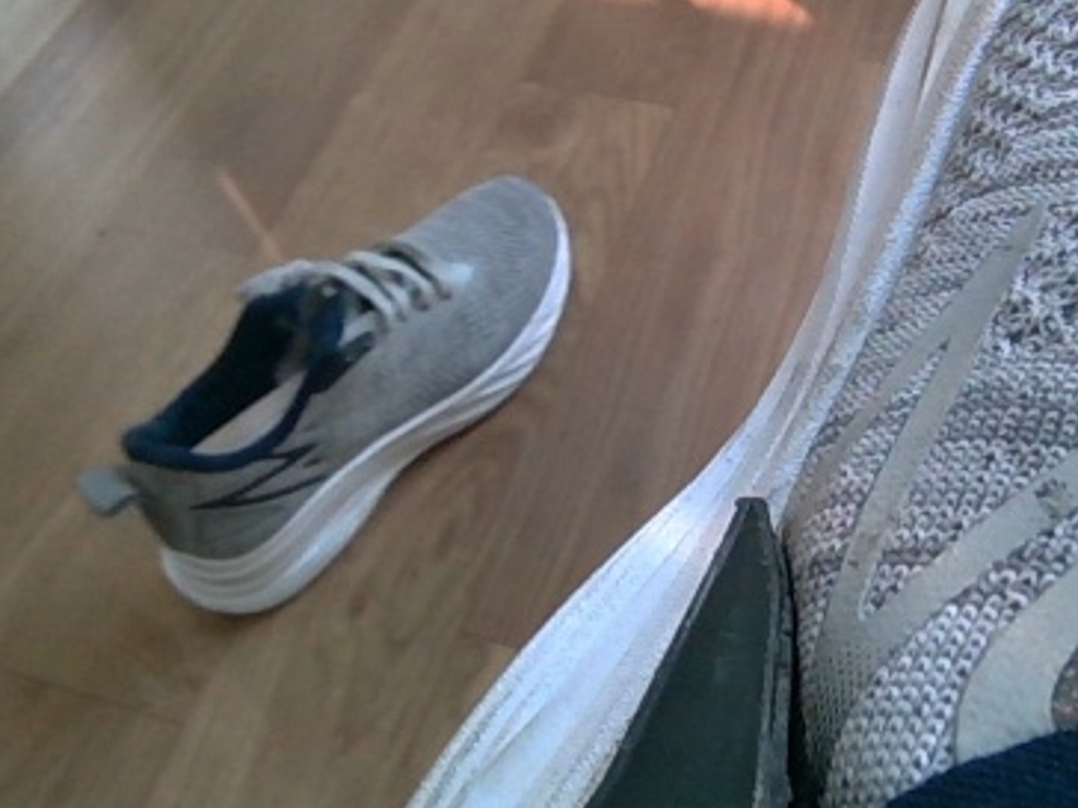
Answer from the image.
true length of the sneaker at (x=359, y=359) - 0.254 m
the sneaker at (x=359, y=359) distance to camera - 0.539 m
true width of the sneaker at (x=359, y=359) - 0.110 m
